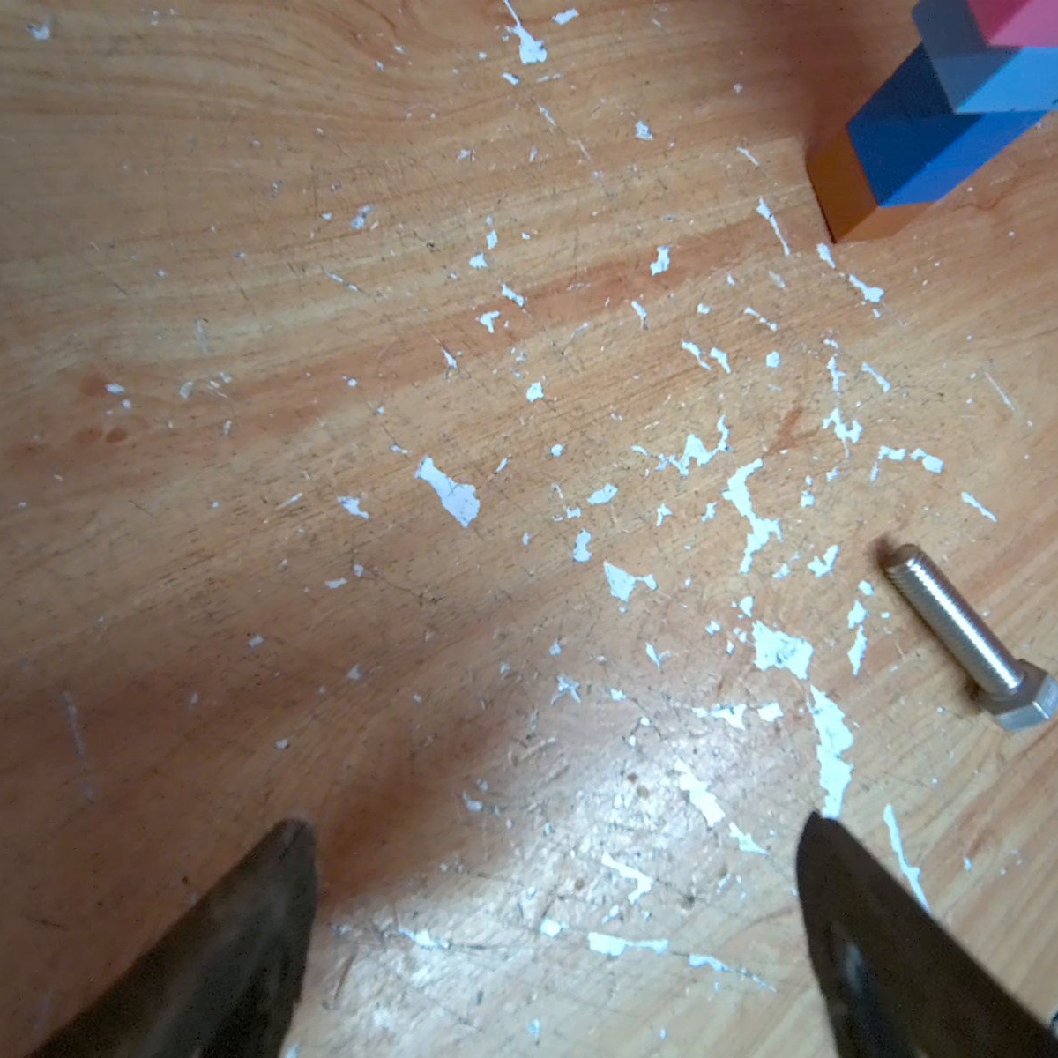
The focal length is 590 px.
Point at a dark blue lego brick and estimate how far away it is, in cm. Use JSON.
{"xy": [924, 148], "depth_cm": 19.1}
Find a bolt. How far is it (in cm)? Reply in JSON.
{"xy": [1018, 696], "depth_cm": 19.5}
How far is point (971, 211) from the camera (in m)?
0.257
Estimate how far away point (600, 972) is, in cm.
14.9
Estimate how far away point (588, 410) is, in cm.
17.6
